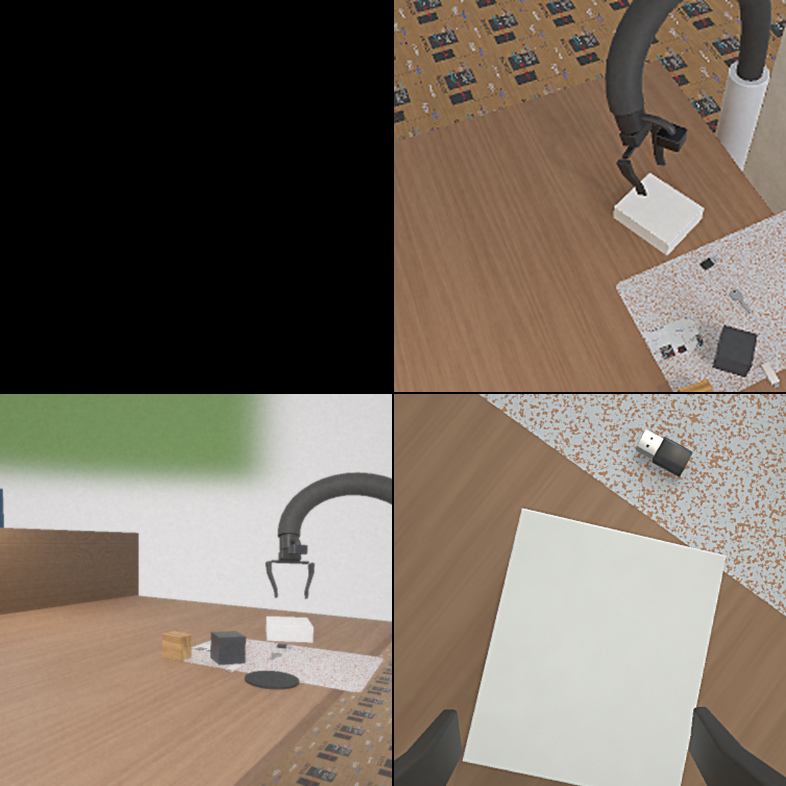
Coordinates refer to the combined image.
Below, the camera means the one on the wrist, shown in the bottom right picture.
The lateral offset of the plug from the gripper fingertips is 2.1 in to the right.
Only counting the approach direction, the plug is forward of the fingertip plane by 5.1 in.
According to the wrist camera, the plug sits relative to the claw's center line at 4.1 in up.
